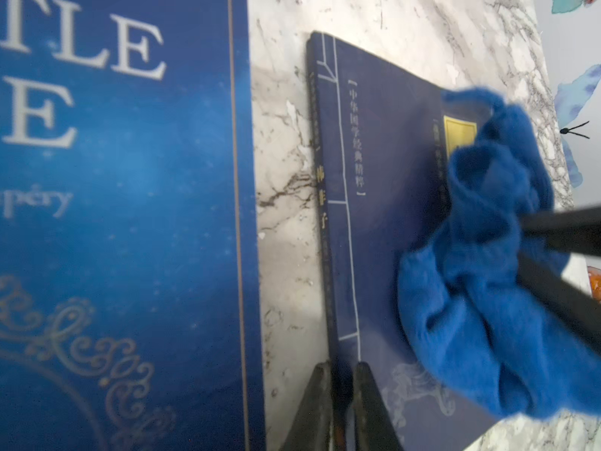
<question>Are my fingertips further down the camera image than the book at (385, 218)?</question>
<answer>Yes.</answer>
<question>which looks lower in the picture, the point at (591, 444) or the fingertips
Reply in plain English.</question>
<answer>The point at (591, 444) is lower in the picture.</answer>
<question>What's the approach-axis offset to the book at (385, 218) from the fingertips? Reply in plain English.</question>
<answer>Along where the gripper points, the separation between its tips and the book at (385, 218) is 38 mm.</answer>
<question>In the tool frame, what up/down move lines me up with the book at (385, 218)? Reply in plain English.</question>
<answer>The TCP, moving up or down in the gripper's frame to center on the book at (385, 218), needs to go 42 mm up.</answer>
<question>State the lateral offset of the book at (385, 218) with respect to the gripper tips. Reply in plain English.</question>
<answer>The lateral shift required before the jaws line up with the book at (385, 218) is 22 mm right.</answer>
